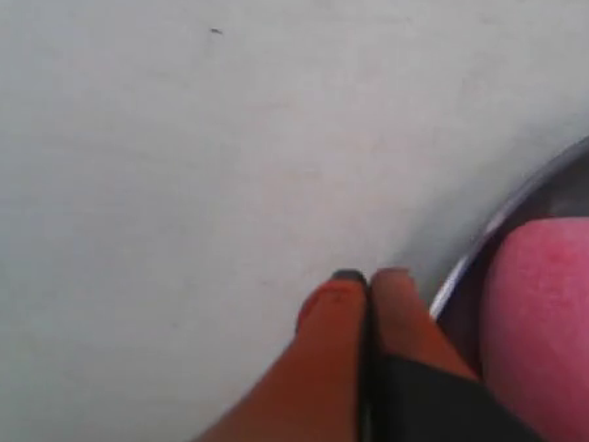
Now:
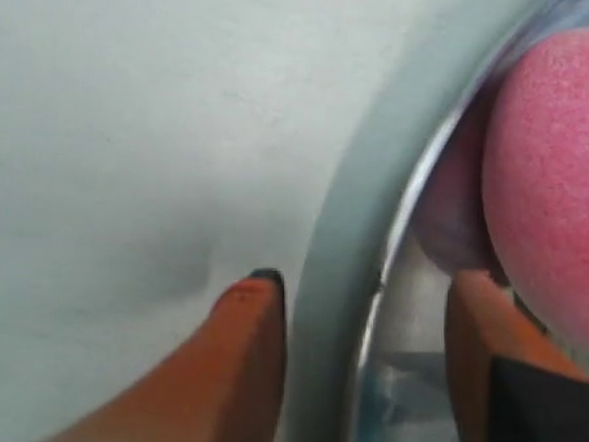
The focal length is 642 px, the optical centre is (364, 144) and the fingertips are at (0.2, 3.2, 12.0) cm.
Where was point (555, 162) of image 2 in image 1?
[520, 343]
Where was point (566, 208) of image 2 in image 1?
[528, 381]
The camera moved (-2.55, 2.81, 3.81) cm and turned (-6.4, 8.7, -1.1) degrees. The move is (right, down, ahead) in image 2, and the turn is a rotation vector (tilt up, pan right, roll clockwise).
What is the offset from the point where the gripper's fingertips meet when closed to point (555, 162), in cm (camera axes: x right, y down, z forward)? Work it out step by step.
Match in image 1: (520, 343)
Lens distortion: small
With the camera's turn undone = (520, 343) rotated by (6.4, -8.7, 1.1) degrees = (414, 265)
Shift in x = 414 − 555 = -141 px
Pixels from centre = 414 − 364 = 50 px
Depth = (focal length × move right − pixels from centre × move ahead) / shift = (642 × (-2.55) − 50 × 3.81) / (-141) = (-1637.1 − 190.5) / (-141) = -1827.6 / (-141) = 13.0 cm
Right of the camera = (x − centre x) × depth / focal length = (555 − 364) × 13.0 / 642 = 3.9 cm
Down from the camera = (y − centre y) × depth / focal length = (162 − 144) × 13.0 / 642 = 0.4 cm
Offset = (right, down, depth) − fingertips = (3.9, 0.4, 13.0) − (0.2, 3.2, 12.0) = (3.7, -2.8, 1.0) cm
Would closing now pinch that exact spot? no
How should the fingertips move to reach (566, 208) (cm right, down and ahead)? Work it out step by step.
Match in image 1: (528, 381)
Lens distortion: small
With the camera's turn undone = (528, 381) rotated by (6.4, -8.7, 1.1) degrees = (420, 299)
Shift in x = 420 − 566 = -146 px
Pixels from centre = 420 − 364 = 56 px
Depth = (focal length × move right − pixels from centre × move ahead) / shift = (642 × (-2.55) − 56 × 3.81) / (-146) = (-1637.1 − 213.36) / (-146) = -1850.46 / (-146) = 12.7 cm
Right of the camera = (x − centre x) × depth / focal length = (566 − 364) × 12.7 / 642 = 4.0 cm
Down from the camera = (y − centre y) × depth / focal length = (208 − 144) × 12.7 / 642 = 1.3 cm
Offset = (right, down, depth) − fingertips = (4.0, 1.3, 12.7) − (0.2, 3.2, 12.0) = (3.8, -1.9, 0.7) cm
Would closing now pinch that exact spot? maybe
